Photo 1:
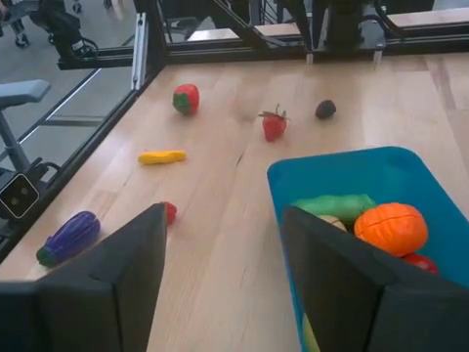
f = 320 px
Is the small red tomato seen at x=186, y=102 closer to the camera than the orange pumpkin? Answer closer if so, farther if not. Farther
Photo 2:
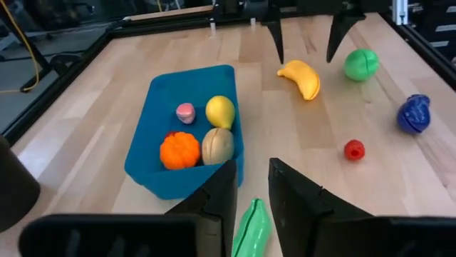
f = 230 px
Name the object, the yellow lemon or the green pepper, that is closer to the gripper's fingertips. The green pepper
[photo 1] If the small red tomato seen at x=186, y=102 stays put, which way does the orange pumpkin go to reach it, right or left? Left
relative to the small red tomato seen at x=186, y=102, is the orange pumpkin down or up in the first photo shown Down
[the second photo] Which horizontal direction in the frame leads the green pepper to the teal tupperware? Left
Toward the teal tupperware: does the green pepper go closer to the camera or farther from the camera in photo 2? Farther
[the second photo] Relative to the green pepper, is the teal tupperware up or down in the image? Up
